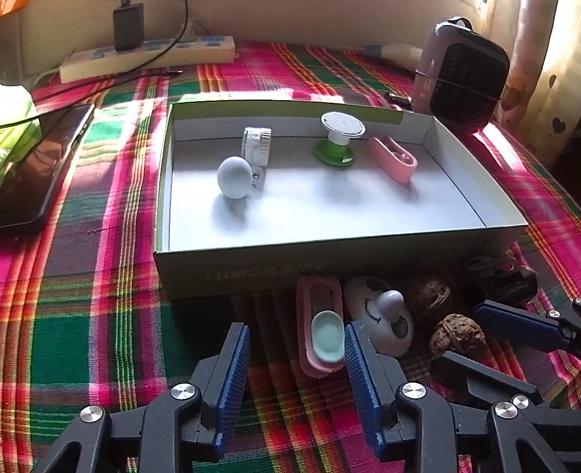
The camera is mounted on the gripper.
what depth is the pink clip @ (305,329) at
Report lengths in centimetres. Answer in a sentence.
The camera is separated from the pink clip @ (305,329) by 13.0 centimetres.

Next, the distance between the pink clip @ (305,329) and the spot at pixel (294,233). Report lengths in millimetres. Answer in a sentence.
The spot at pixel (294,233) lies at a distance from the pink clip @ (305,329) of about 69 millimetres.

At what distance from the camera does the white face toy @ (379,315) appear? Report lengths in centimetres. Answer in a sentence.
From the viewpoint of this photo, the white face toy @ (379,315) is 13.4 centimetres away.

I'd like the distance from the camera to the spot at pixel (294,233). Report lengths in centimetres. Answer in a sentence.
In this image, the depth of the spot at pixel (294,233) is roughly 18.5 centimetres.

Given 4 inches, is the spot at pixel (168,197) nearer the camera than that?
No

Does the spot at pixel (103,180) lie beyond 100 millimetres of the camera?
Yes

